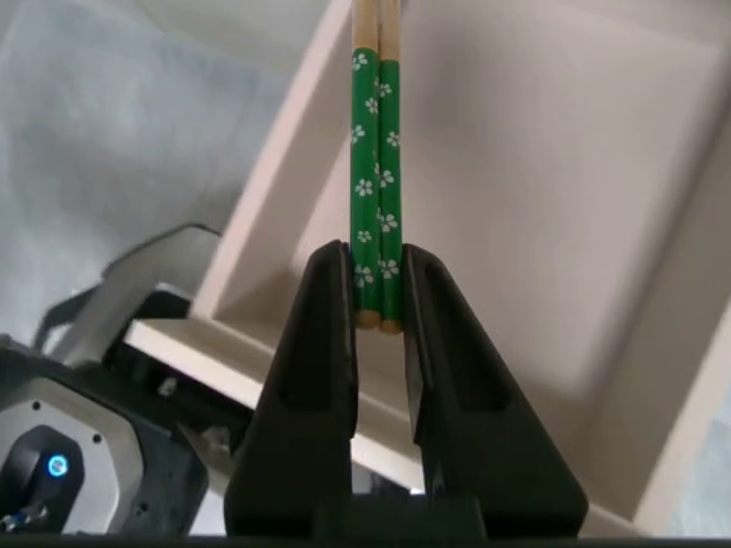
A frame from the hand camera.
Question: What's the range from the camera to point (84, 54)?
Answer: ~97.1 cm

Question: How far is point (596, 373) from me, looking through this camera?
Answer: ~46.9 cm

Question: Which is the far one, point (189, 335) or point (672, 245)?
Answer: point (672, 245)

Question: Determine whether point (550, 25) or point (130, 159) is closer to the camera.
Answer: point (550, 25)

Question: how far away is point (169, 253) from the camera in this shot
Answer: ~70.1 cm

